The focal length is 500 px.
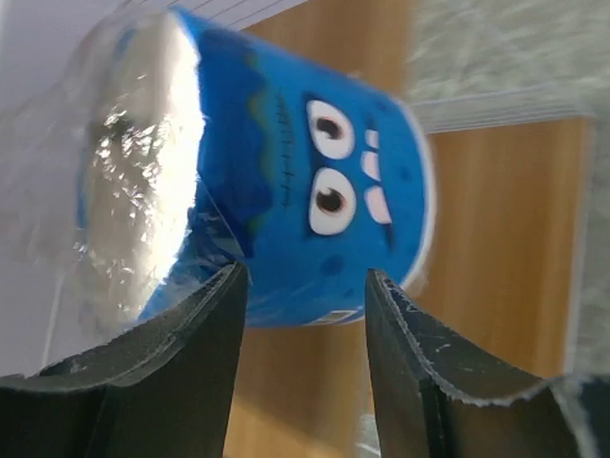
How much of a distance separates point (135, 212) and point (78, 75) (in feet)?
0.216

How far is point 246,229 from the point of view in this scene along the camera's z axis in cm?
15.4

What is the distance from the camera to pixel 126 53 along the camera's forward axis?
17.1 cm

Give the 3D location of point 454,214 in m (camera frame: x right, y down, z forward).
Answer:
(0.142, -0.014, 0.473)

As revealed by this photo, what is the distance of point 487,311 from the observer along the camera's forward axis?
1.417 ft

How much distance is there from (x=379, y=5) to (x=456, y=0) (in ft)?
1.107

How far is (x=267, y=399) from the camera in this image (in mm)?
268

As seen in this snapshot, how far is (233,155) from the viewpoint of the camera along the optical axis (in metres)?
0.151

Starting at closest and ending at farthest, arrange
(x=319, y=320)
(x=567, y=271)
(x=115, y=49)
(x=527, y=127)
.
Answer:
(x=115, y=49) → (x=319, y=320) → (x=567, y=271) → (x=527, y=127)

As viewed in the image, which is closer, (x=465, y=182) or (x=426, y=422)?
(x=426, y=422)

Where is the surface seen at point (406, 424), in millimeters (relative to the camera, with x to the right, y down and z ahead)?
(16, 30, 78)

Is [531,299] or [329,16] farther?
[531,299]

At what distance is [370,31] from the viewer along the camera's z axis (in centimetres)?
24.5

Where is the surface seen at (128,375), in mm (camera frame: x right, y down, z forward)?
(-25, 20, 72)

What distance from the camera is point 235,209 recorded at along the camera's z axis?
0.496 ft

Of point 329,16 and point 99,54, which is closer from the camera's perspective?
point 99,54

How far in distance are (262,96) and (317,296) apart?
7.2 centimetres

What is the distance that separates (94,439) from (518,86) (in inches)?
19.03

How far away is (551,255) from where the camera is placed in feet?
1.305

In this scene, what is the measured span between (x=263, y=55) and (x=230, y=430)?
212mm

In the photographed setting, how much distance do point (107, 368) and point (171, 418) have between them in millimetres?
13

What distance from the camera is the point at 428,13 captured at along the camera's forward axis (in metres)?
0.553

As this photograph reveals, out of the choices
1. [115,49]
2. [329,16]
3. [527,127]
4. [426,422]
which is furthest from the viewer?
[527,127]
